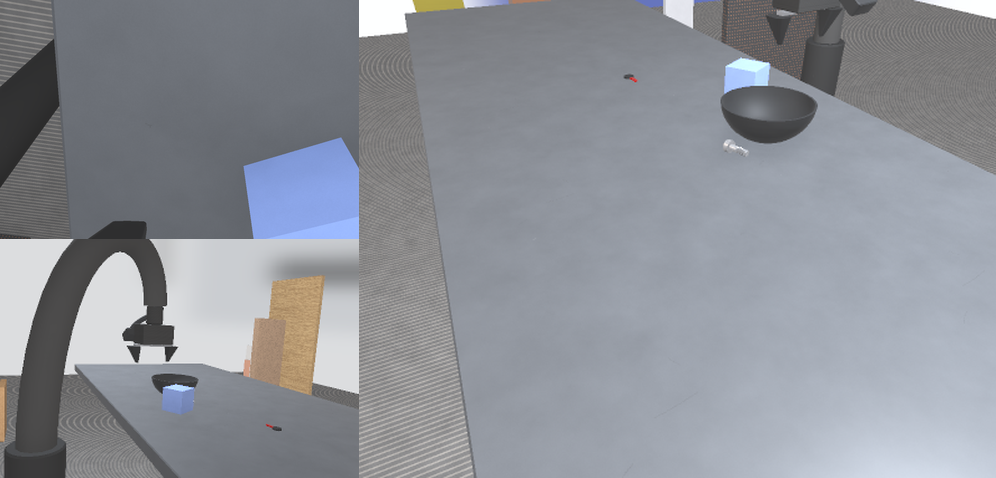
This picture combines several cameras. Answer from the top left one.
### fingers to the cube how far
84 mm

